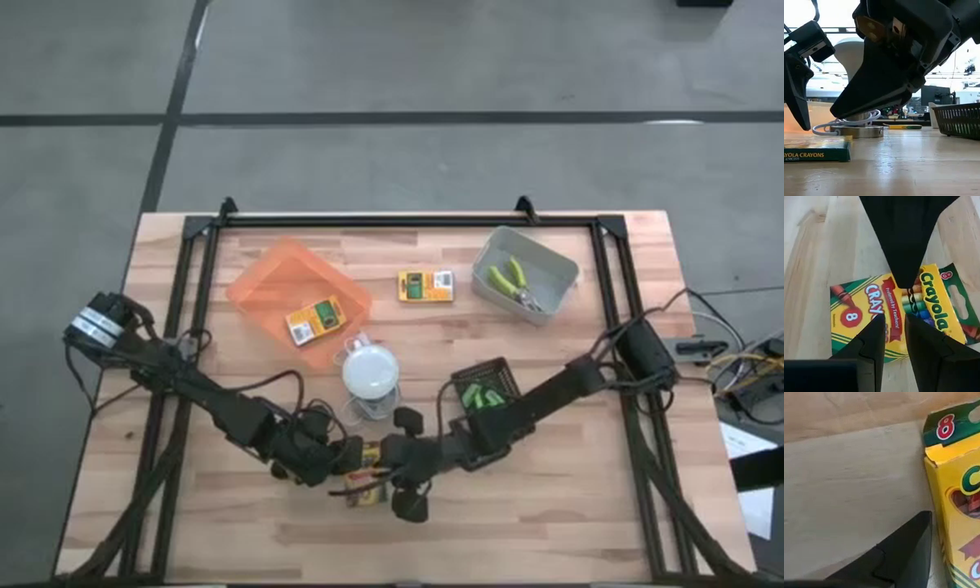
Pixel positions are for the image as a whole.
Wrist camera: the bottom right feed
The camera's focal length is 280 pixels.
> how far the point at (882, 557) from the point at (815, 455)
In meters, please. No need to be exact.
approx. 0.03 m
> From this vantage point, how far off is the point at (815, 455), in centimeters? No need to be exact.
approx. 8 cm
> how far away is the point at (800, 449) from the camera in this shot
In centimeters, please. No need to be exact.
approx. 8 cm
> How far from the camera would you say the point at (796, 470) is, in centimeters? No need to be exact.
approx. 8 cm
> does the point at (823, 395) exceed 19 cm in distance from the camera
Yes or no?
no
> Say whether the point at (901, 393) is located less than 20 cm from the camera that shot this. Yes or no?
yes
